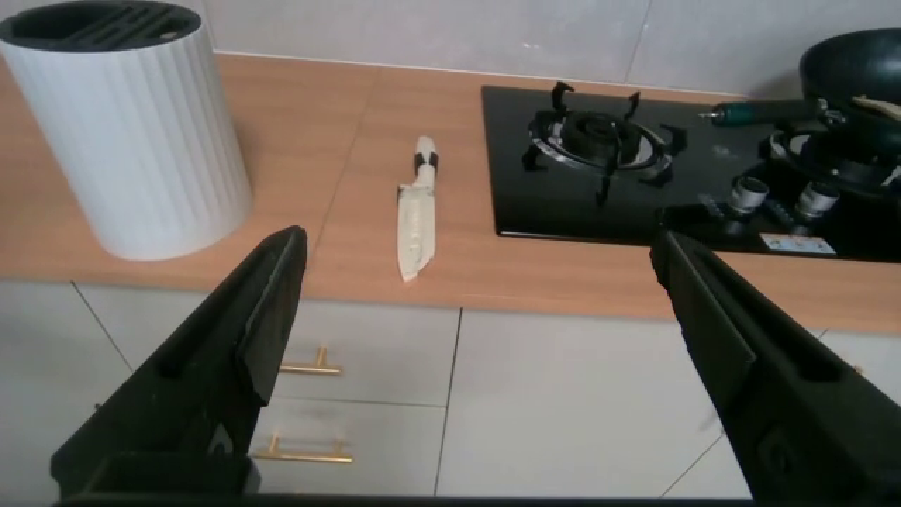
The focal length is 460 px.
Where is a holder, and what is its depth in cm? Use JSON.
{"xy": [127, 127], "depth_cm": 36.7}
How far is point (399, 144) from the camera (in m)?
0.666
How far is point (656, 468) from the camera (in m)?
0.860
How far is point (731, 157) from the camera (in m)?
0.715
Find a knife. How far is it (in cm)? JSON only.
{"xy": [417, 223], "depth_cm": 51.6}
